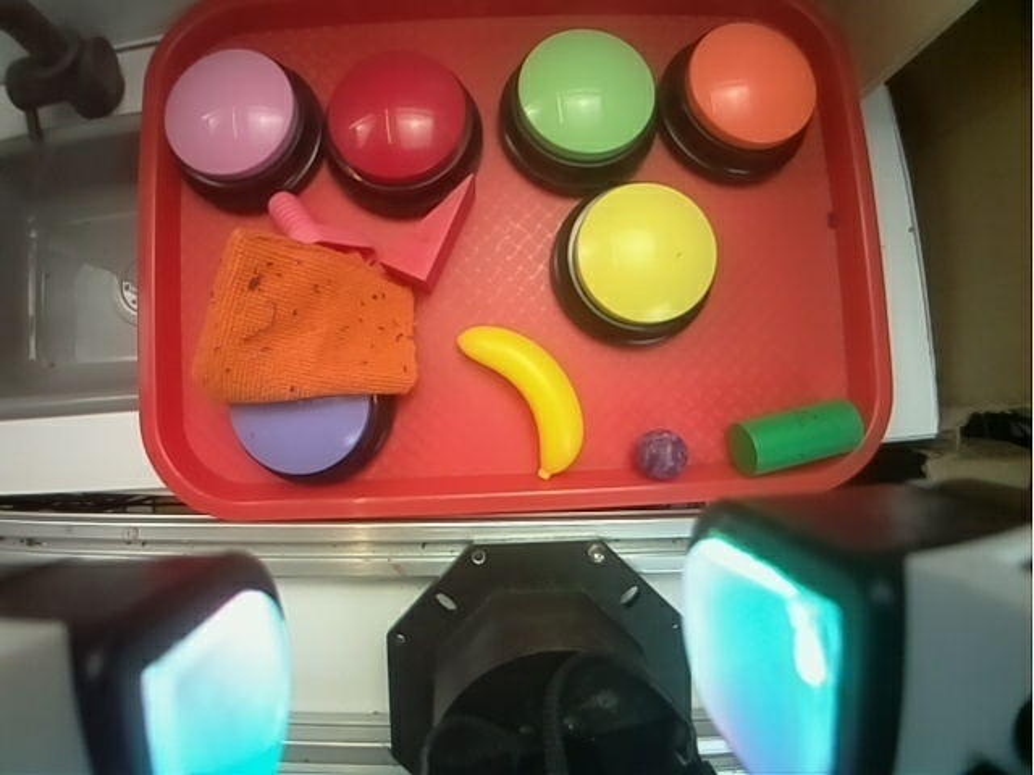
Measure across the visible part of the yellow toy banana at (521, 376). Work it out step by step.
Physical size ~ 8.2 cm
Edges: (491, 327), (574, 460)
Apparent size = sqrt((574 - 491)**2 + (460 - 327)**2) = 157 px
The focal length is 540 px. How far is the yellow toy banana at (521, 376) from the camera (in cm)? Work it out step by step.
Depth = focal length * physical size / apparent size = 540 * 8.2 / 157 = 28.2 cm
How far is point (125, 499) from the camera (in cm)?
29.8
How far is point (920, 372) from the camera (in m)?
0.302
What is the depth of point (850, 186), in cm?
29.0
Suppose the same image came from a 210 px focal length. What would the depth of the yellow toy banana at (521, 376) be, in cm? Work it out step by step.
Depth = focal length * physical size / apparent size = 210 * 8.2 / 157 = 11.0 cm
